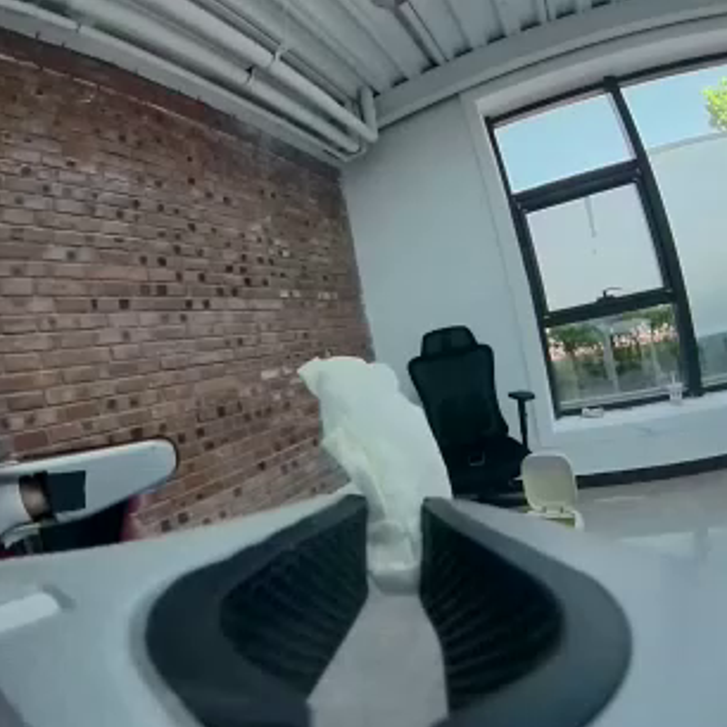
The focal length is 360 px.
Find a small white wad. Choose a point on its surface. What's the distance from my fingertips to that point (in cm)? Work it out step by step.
Where the fingertips would meet: pixel (378, 491), depth ≈ 10.7 cm
Small white wad: pixel (369, 428), depth ≈ 11.0 cm
Ahead = object depth - fingertip depth = 11.0 - 10.7 = 0.3 cm
Right of the fingertips ≈ -0.3 cm
Down from the fingertips ≈ -2.0 cm
Straight-line distance = √(ahead² + right² + down²) = √(0.3² + (-0.3)² + (-2.0)²) = 2.0 cm
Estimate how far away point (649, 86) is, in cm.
193.4
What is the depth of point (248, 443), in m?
1.512
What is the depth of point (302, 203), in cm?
220.0
